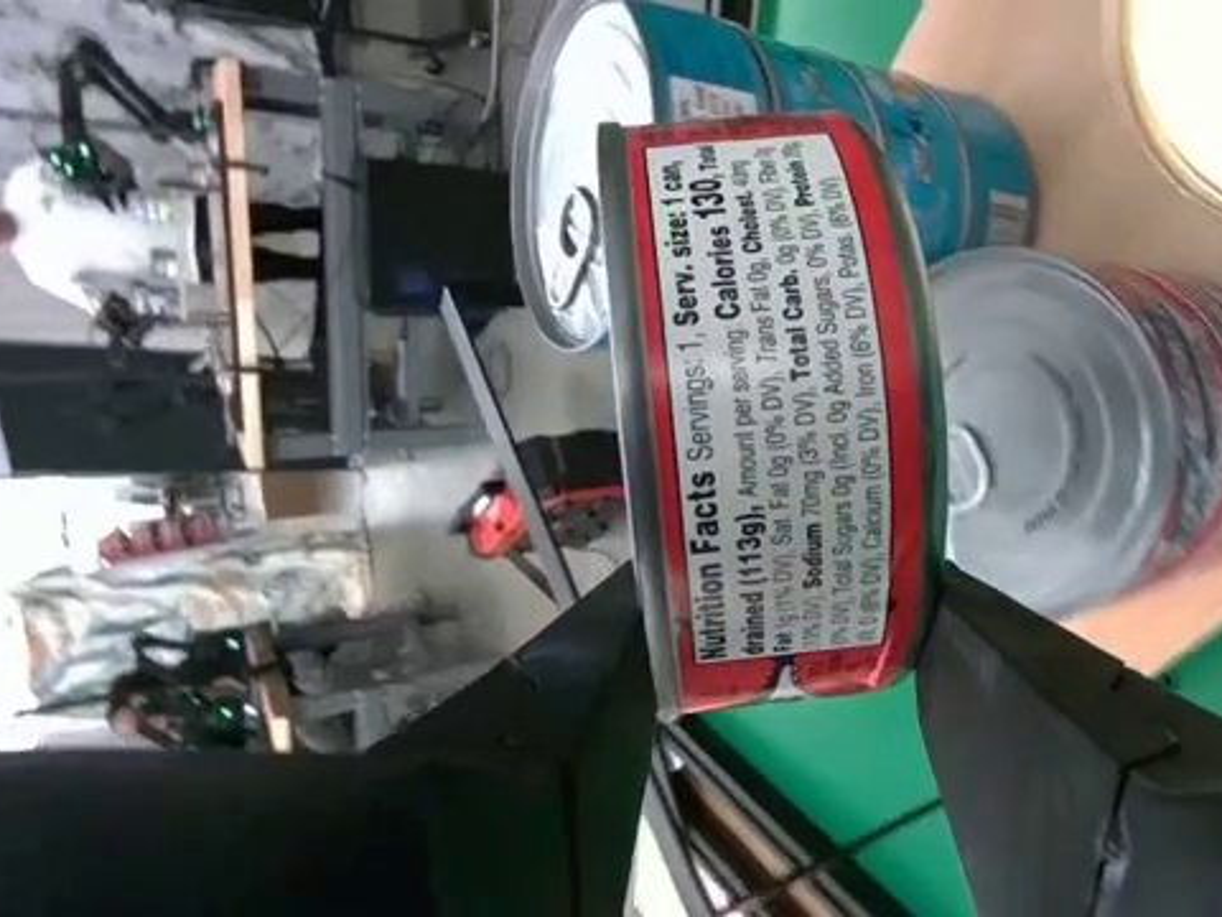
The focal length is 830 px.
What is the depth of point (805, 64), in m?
0.194
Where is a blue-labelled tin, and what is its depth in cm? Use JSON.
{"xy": [897, 115], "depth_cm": 20.2}
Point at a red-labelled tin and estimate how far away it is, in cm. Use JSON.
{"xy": [767, 411], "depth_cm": 8.0}
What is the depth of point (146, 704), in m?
3.090
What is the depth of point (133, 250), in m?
2.630
